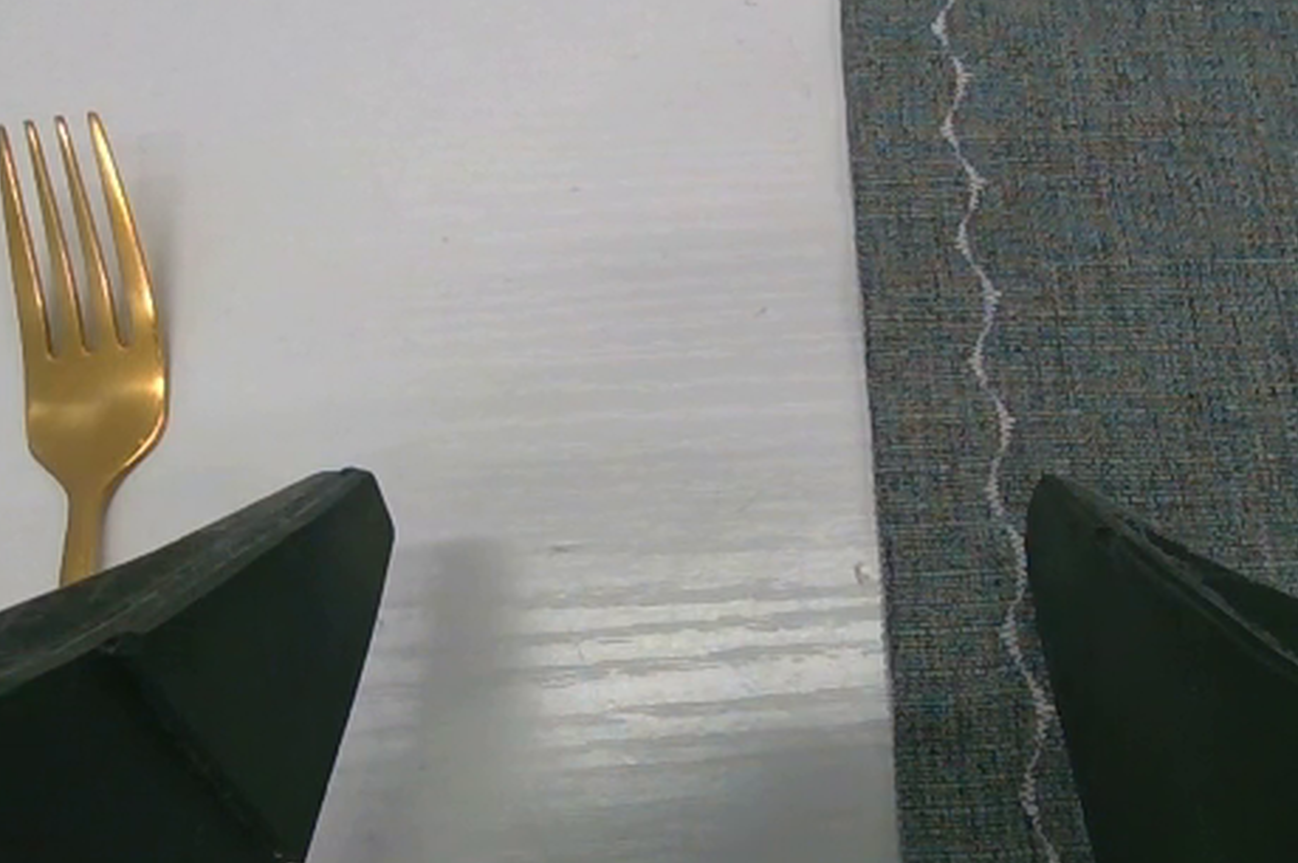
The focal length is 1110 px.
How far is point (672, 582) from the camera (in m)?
0.185
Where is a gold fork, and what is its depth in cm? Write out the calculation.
Pixel: (97, 382)
Edge pixels: (24, 354), (161, 339)
Apparent size = √((161 - 24)² + (354 - 339)²) = 138 px
Actual size ≈ 2.5 cm
Depth = focal length · actual size / apparent size = 1110 · 2.5 / 138 = 20.1 cm
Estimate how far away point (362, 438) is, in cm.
19.5
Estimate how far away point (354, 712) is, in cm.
18.0
